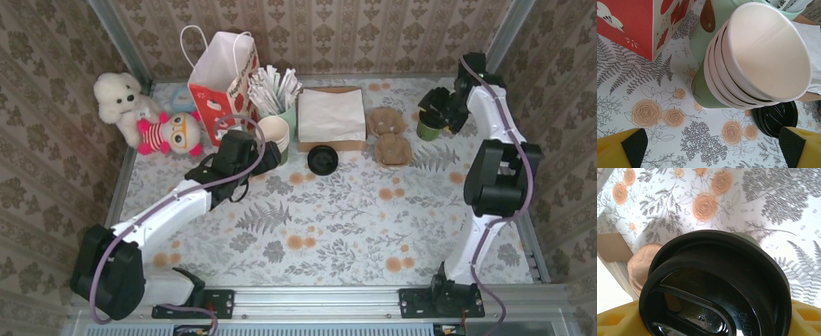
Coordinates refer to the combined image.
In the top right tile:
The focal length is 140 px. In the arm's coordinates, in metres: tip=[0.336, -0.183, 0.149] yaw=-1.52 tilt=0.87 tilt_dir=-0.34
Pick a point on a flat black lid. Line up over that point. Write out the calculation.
Flat black lid: at (775, 117)
Going straight down, the gripper lands at: (676, 132)
Gap right in the image ≈ 0.184 m
Gap up in the image ≈ 0.025 m
Image right, in the arm's axes = (cos(yaw), sin(yaw)) = (cos(-1.52), sin(-1.52)) = (0.051, -0.999)
Image up, in the arm's axes = (-sin(yaw), cos(yaw)) = (0.999, 0.051)
Move = gap right × image right + gap up × image up = 0.184 × (0.051, -0.999) + 0.025 × (0.999, 0.051) = (0.034, -0.183) m
Target = tip + move = (0.336, -0.183) + (0.034, -0.183) = (0.370, -0.366) m
Length of the move = √(0.034² + (-0.183)²) = 0.186 m
Already lined up (within 0.02 m)? 0.186 ≥ 0.02, so no
